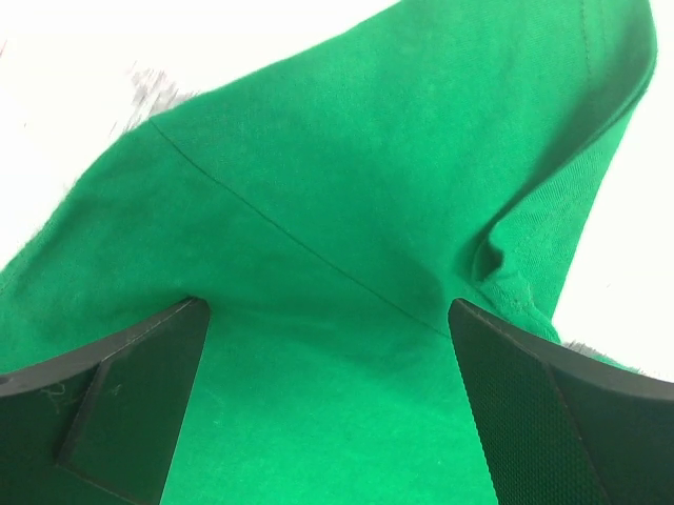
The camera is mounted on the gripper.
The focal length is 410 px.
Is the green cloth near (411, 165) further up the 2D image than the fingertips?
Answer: Yes.
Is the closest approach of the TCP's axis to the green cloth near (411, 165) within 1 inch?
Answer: No
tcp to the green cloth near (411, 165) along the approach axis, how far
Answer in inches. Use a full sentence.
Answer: Moving straight along its axis, the tool tip reaches the level of the green cloth near (411, 165) after 1.3 inches.
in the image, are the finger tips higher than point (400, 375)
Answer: Yes.
